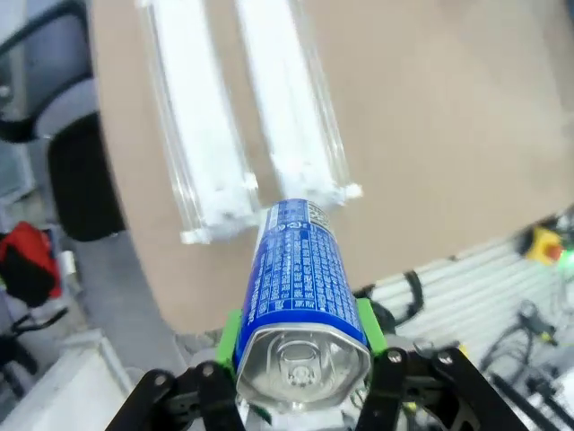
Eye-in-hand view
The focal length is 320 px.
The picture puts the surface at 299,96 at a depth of 40.5 centimeters.
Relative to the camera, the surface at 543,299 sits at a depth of 68.1 centimeters.
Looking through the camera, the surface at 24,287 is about 109.9 centimeters away.
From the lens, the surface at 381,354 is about 10.6 centimeters away.
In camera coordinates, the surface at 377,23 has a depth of 39.4 centimeters.
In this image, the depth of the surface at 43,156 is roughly 123.0 centimeters.
